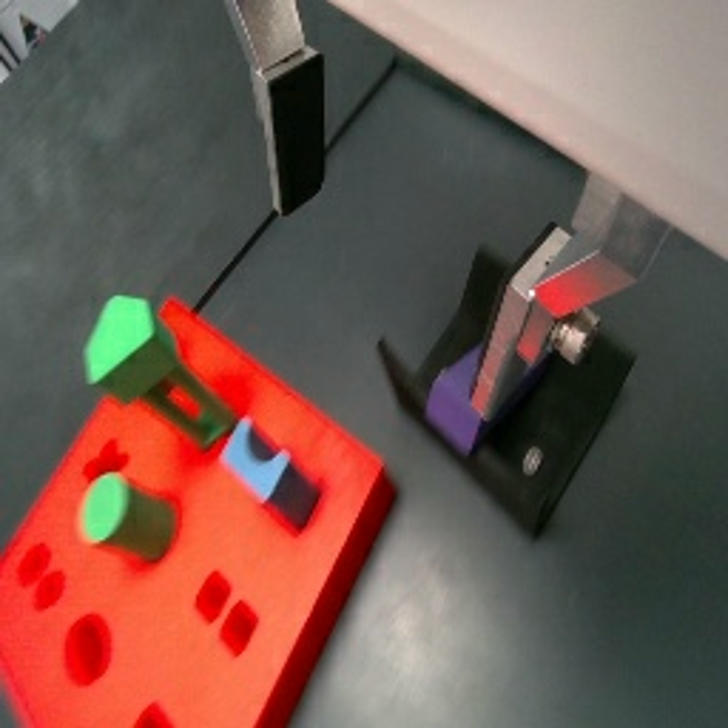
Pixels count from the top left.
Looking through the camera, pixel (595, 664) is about 26 cm away.
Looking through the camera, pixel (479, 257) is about 33 cm away.
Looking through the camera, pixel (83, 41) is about 38 cm away.
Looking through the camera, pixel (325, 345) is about 39 cm away.
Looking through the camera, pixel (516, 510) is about 27 cm away.
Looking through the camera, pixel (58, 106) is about 38 cm away.
